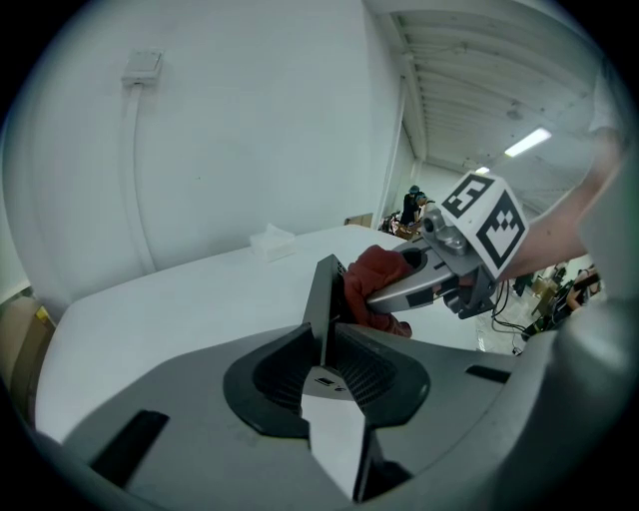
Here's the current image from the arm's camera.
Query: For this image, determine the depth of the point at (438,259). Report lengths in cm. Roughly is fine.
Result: 14
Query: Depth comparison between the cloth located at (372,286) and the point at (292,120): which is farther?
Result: point at (292,120)
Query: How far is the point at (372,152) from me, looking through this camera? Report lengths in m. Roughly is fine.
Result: 1.06
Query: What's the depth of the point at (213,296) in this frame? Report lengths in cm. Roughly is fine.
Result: 25
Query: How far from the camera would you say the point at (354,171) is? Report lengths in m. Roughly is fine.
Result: 0.95
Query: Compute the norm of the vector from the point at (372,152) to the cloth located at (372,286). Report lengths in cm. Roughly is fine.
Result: 130
